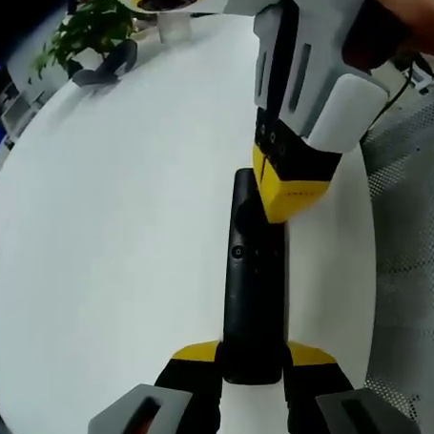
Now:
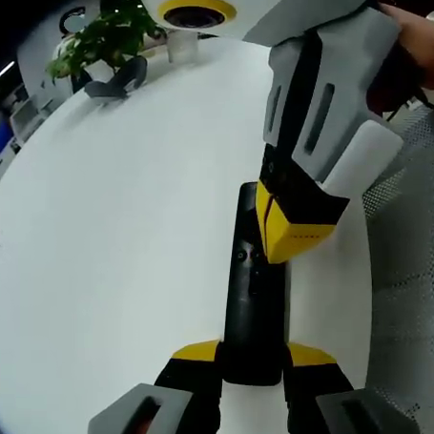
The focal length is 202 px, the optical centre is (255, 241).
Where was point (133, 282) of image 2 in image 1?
[129, 279]
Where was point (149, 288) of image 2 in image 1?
[145, 284]
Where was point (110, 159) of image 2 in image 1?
[101, 149]
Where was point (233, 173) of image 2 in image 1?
[226, 158]
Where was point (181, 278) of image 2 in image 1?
[177, 272]
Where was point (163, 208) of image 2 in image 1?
[156, 198]
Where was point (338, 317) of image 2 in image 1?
[339, 311]
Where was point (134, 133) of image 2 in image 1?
[124, 119]
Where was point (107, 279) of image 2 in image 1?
[103, 277]
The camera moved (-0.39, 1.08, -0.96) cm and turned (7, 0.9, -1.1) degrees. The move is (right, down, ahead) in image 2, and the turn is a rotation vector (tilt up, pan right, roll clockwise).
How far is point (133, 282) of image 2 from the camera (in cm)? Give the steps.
Match in image 1: (129, 279)
Lens distortion: too large to triangulate
Depth by eye ~ 13.8 cm
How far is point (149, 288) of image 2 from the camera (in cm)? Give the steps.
Match in image 1: (145, 284)
Lens distortion: too large to triangulate
Depth by eye ~ 13.7 cm
